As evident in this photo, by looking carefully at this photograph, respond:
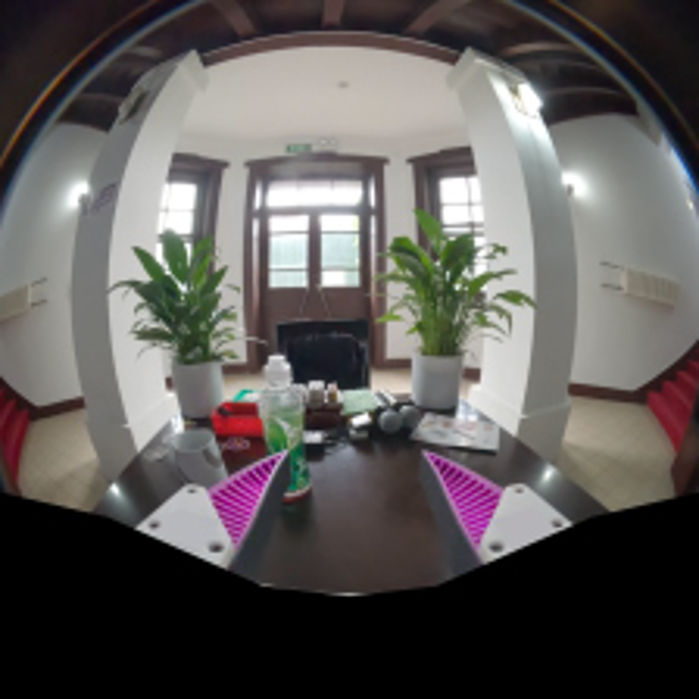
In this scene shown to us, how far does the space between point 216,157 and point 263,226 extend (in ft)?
4.676

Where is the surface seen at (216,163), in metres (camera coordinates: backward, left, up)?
(-2.822, 1.903, 2.607)

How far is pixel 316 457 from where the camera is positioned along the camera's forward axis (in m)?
0.518

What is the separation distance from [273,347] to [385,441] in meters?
3.486

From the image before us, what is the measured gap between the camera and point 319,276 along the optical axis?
3.694 m

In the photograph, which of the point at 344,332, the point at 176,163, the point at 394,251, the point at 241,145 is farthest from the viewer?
the point at 241,145

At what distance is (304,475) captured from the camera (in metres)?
0.391

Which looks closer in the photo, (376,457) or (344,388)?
(376,457)

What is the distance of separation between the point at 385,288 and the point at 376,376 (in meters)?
1.170

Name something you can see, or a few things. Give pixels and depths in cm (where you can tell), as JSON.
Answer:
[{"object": "clear bottle", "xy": [279, 410]}, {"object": "dark desk", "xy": [360, 516], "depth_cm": 35.2}, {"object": "fireplace", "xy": [322, 351], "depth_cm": 117.3}]

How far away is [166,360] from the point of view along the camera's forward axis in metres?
3.228

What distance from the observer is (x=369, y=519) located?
0.345 meters

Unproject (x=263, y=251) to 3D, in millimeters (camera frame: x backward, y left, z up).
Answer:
(-3527, 1230, 1358)

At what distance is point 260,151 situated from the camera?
9.761ft

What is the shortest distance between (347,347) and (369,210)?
3.011m

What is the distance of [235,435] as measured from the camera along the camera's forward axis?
22.76 inches

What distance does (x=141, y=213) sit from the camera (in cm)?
102.2
